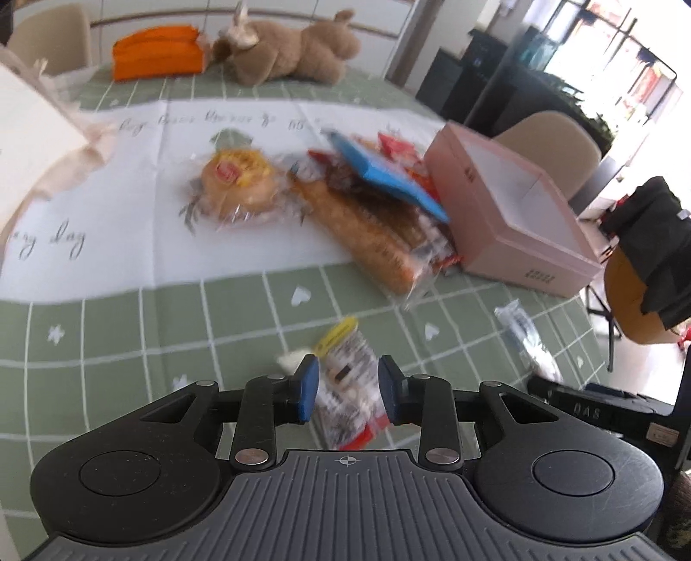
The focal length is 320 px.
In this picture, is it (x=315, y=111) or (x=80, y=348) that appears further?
(x=315, y=111)

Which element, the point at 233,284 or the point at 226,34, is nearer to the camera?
the point at 233,284

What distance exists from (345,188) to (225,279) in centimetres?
12.5

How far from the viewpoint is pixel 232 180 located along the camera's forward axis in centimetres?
23.2

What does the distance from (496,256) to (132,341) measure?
1.010ft

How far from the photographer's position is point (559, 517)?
0.121 feet

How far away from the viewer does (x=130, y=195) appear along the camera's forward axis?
0.236 meters

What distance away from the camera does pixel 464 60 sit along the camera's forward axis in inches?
69.31

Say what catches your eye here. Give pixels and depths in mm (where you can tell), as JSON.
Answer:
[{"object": "small crinkly red-edged snack packet", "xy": [346, 389]}, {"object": "open pink cardboard box", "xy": [518, 216], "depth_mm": 423}]

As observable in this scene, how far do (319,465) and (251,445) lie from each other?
17 mm

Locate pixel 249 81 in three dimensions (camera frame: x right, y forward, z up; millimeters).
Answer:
(-144, 401, 306)

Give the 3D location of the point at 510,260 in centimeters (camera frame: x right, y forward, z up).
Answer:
(16.2, 28.7, 2.4)

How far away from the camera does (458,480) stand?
0.174 ft

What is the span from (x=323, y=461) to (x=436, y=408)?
34mm

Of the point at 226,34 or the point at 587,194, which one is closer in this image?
the point at 226,34

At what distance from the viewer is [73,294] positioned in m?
0.174

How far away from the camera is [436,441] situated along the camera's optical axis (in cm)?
6.6

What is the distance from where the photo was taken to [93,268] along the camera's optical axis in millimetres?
190
